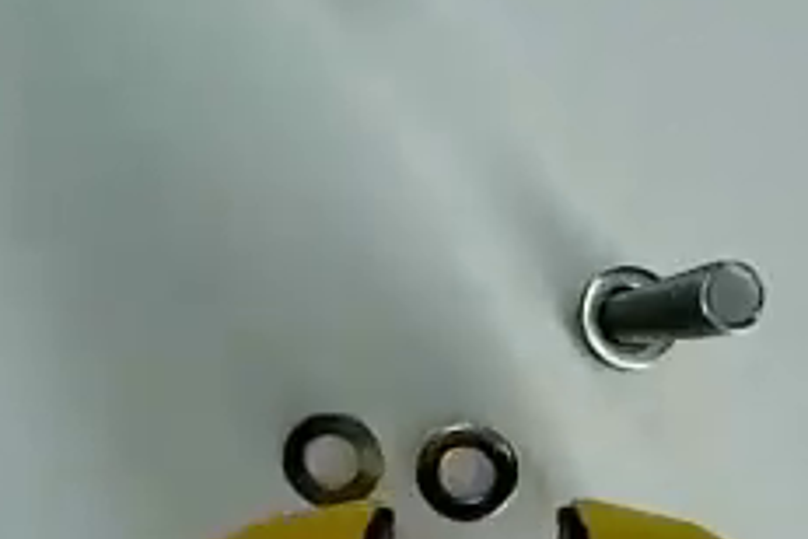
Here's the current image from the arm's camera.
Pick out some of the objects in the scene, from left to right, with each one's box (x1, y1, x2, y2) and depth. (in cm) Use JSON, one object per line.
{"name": "metal washer", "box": [416, 424, 521, 522], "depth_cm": 13.7}
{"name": "silver metal bolt", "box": [581, 259, 766, 368], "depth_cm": 11.6}

